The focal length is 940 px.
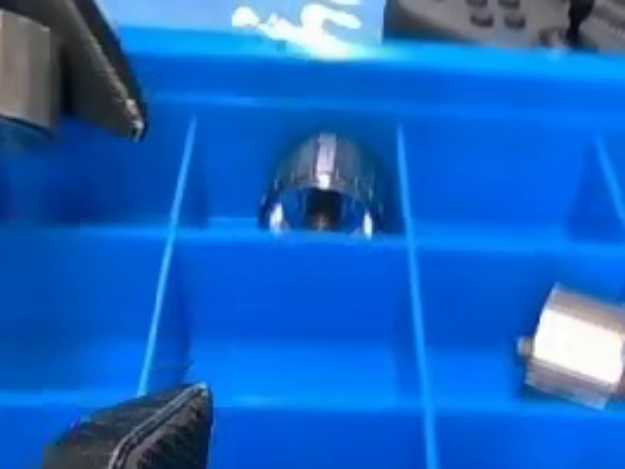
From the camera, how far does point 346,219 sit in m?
0.213

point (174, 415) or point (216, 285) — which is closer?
point (174, 415)

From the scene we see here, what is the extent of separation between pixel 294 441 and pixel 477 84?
93 millimetres

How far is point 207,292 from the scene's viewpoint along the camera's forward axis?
0.203 metres

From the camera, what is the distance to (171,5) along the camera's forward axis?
1.158 ft

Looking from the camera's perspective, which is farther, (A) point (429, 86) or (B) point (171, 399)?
(A) point (429, 86)

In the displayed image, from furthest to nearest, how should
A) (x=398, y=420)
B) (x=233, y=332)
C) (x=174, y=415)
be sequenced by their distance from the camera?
(x=233, y=332), (x=398, y=420), (x=174, y=415)

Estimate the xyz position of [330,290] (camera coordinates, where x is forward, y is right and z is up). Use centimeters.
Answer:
(20.2, 0.4, -1.2)

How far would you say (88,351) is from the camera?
21.0cm

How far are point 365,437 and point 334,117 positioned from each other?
3.07 inches

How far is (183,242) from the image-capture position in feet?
0.644

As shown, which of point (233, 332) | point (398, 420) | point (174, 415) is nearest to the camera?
point (174, 415)

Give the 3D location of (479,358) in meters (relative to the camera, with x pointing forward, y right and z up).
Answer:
(0.213, 0.039, -0.029)

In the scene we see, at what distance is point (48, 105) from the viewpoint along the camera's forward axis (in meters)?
0.174

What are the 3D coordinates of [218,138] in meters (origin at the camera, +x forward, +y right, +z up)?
(0.218, -0.021, 0.022)

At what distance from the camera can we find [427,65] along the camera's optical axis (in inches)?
8.35

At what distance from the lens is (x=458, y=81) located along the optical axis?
0.213 meters

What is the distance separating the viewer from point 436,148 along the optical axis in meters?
0.220

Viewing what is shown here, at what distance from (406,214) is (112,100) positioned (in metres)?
0.071

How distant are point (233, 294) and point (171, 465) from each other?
119 mm

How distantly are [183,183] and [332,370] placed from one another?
53 mm

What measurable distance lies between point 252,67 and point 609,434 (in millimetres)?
110
